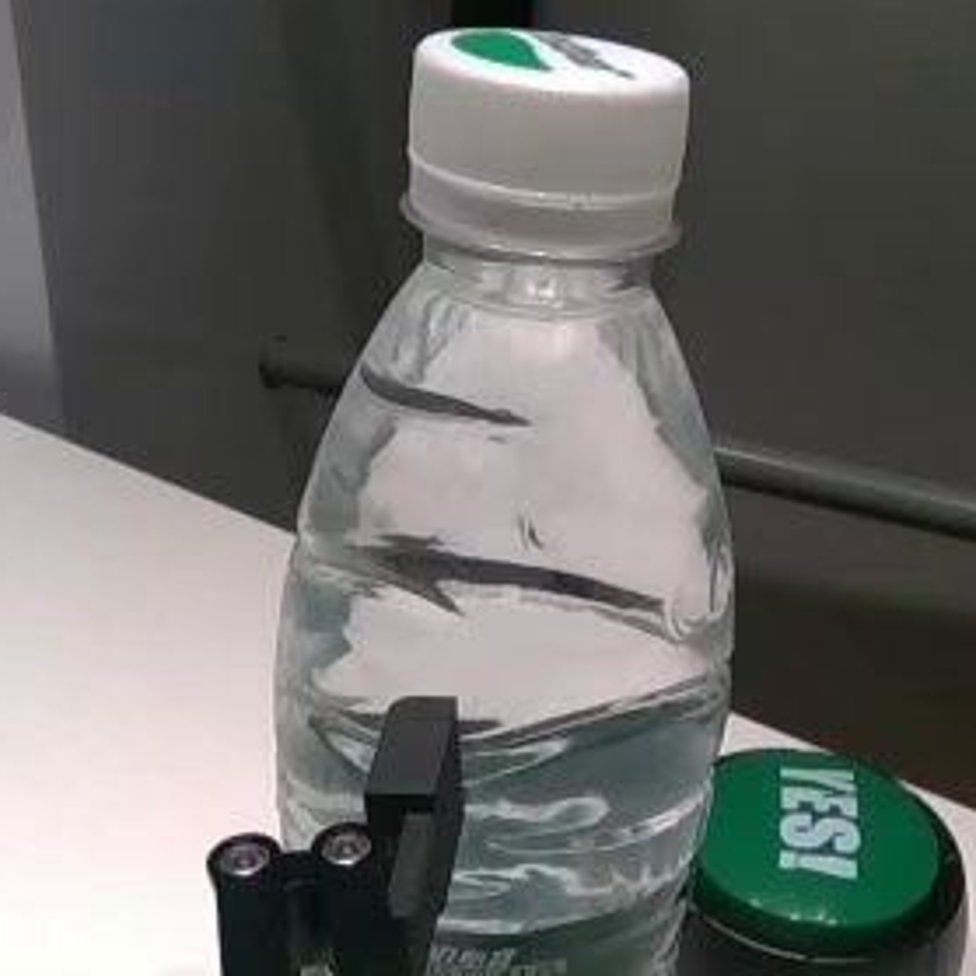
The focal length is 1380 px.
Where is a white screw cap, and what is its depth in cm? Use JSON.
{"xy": [547, 134], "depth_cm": 14.0}
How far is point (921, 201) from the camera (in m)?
0.789
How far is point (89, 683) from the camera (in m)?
0.411
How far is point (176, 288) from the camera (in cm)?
64.3
